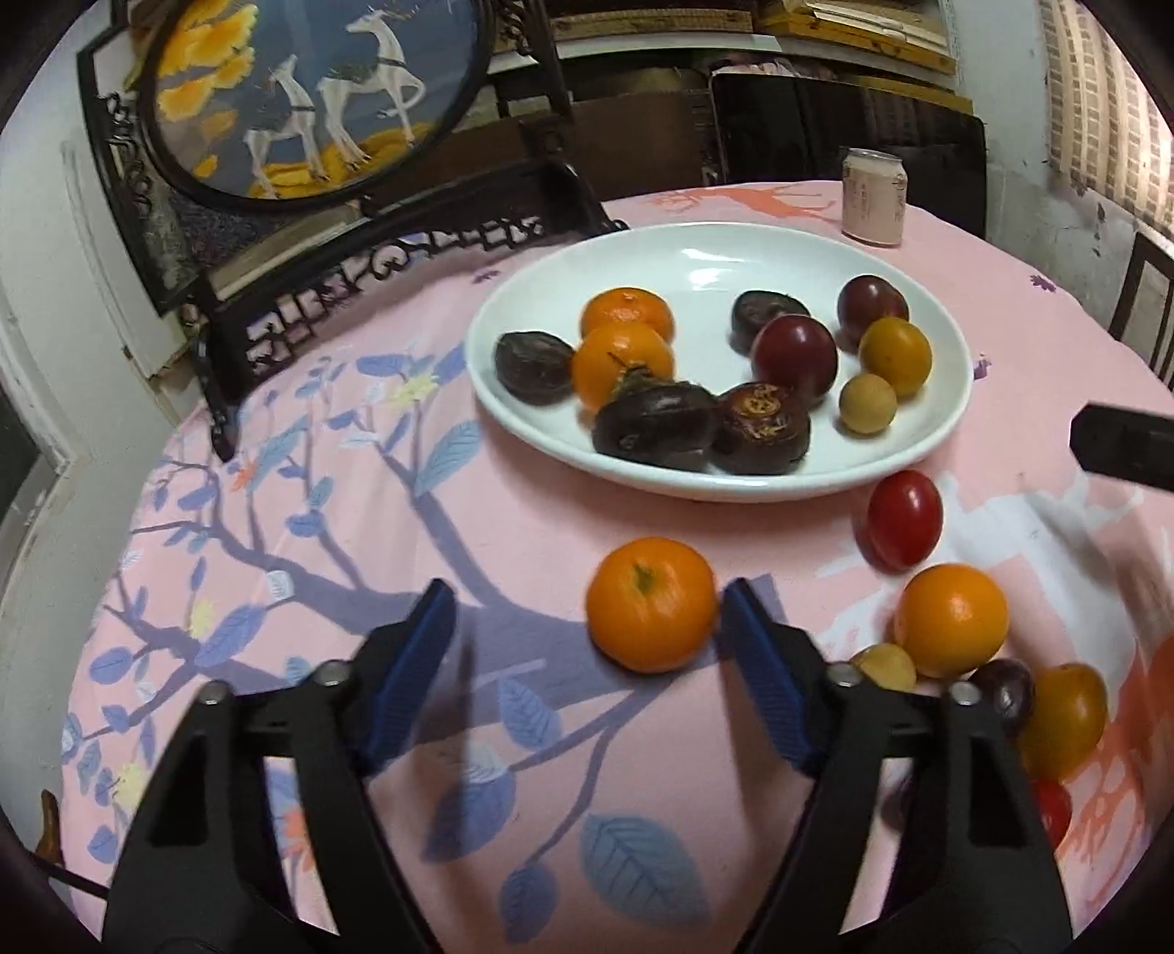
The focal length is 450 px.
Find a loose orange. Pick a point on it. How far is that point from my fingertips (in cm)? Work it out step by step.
Where the fingertips would meet: pixel (586, 583), depth ≈ 13.1 cm
Loose orange: pixel (651, 604), depth ≈ 11.0 cm
Forward = object depth - fingertip depth = 11.0 - 13.1 = -2.1 cm
Right of the fingertips ≈ 1.7 cm
Down from the fingertips ≈ 0.1 cm
Straight-line distance = sqrt(forward^2 + right^2 + down^2) = sqrt((-2.1)^2 + 1.7^2 + 0.1^2) = 2.7 cm
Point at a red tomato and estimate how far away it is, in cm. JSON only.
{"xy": [905, 519], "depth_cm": 11.6}
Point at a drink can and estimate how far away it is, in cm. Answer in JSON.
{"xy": [874, 197], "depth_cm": 28.8}
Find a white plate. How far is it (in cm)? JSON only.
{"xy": [661, 250], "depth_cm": 28.8}
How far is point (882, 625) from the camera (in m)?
0.115
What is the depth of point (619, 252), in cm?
28.6
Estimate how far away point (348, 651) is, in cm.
14.0
